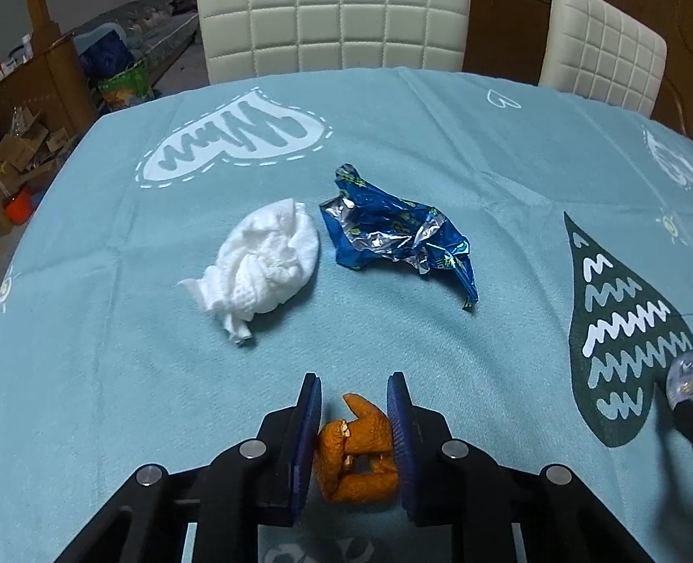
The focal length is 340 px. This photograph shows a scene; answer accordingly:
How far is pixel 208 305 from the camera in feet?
0.448

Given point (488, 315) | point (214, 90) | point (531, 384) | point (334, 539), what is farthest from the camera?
point (214, 90)

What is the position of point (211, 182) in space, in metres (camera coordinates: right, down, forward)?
(-0.096, -0.071, 0.224)

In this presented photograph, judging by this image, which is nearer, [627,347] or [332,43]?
[627,347]

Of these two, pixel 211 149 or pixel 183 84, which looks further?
pixel 183 84

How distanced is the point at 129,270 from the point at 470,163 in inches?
9.81

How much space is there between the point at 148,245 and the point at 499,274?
0.212 metres

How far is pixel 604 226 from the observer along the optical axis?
0.210m

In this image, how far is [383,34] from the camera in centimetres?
41.0

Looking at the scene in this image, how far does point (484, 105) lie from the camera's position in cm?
30.9

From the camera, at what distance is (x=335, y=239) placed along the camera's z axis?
17.7 cm

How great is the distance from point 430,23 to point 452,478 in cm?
55.1

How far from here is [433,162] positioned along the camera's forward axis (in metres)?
0.237

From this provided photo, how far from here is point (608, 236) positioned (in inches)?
8.01

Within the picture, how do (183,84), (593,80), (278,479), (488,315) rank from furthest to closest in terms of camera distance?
(183,84), (593,80), (488,315), (278,479)

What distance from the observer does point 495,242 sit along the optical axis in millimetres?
193

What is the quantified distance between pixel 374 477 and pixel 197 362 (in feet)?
0.324

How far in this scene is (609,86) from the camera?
49.1 cm

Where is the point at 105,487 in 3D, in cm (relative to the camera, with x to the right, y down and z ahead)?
(-11.4, 9.3, 10.9)

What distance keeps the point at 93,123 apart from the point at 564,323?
232.2cm

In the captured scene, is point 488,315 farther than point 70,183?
No

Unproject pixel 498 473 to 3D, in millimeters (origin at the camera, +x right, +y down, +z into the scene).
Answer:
(34, 42, 62)

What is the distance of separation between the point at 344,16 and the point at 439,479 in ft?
1.746
